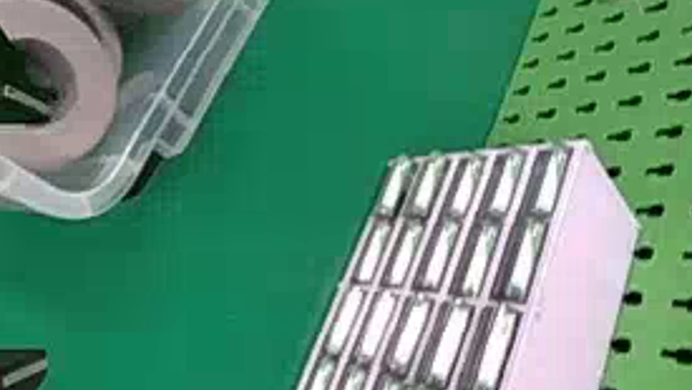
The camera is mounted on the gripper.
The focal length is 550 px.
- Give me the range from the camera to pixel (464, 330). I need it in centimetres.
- 46.6 cm.
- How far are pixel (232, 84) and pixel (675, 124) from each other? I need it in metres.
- 0.479 m.
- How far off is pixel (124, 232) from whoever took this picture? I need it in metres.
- 0.434 m.
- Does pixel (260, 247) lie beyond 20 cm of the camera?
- Yes.
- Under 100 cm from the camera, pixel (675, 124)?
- Yes.
